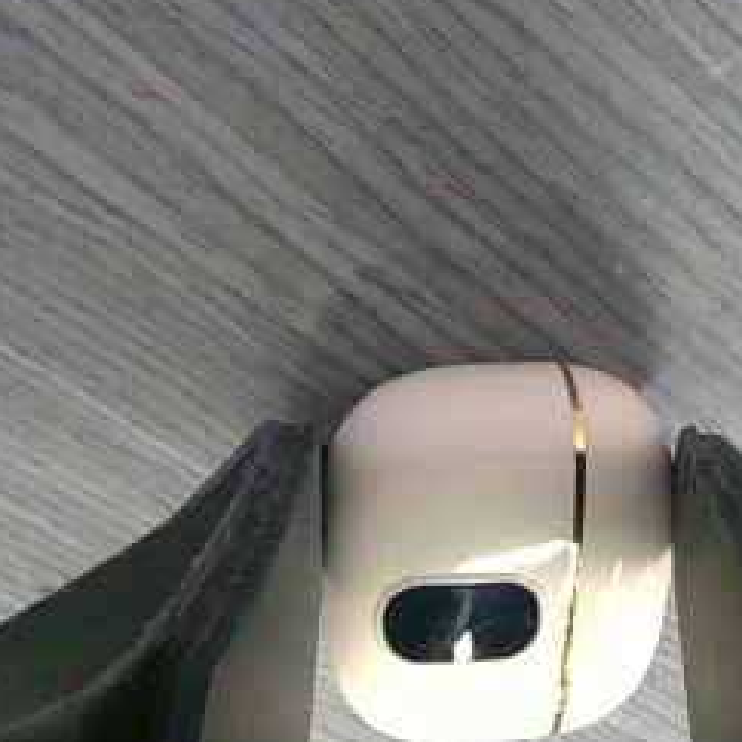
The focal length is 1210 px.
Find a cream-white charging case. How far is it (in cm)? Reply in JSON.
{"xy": [501, 495], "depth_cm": 13.9}
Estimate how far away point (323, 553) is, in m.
0.14
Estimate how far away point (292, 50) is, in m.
0.13
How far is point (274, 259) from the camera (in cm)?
14.4
